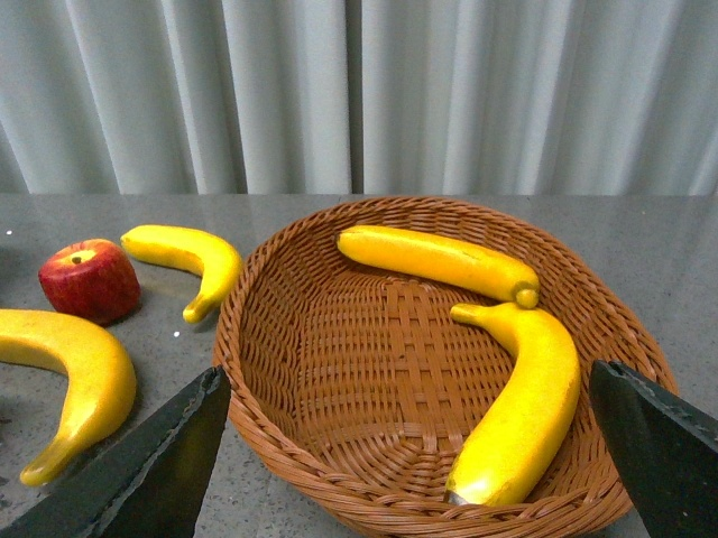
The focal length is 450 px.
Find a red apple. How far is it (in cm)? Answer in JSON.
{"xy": [88, 279], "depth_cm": 36.0}
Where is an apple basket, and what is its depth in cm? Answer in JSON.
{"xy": [362, 389], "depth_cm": 30.4}
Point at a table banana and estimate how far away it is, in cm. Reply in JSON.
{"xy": [65, 344], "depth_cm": 31.2}
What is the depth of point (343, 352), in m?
0.335
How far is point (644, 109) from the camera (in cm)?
59.6
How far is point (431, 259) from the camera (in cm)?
39.4
